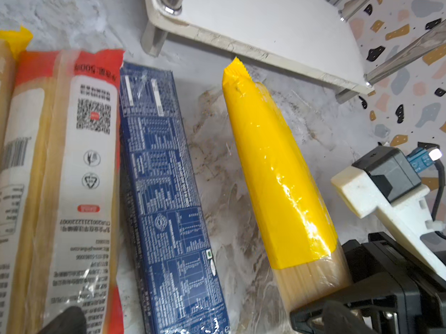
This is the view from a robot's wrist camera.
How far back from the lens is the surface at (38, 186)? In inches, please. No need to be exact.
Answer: 6 inches
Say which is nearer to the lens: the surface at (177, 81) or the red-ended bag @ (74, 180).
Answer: the red-ended bag @ (74, 180)
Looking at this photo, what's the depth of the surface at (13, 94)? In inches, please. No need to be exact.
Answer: 7 inches
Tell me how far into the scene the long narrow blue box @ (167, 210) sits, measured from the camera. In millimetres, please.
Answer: 217 millimetres
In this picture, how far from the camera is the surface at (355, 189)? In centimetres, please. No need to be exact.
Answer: 18 centimetres
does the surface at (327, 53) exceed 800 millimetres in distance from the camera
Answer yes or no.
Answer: no
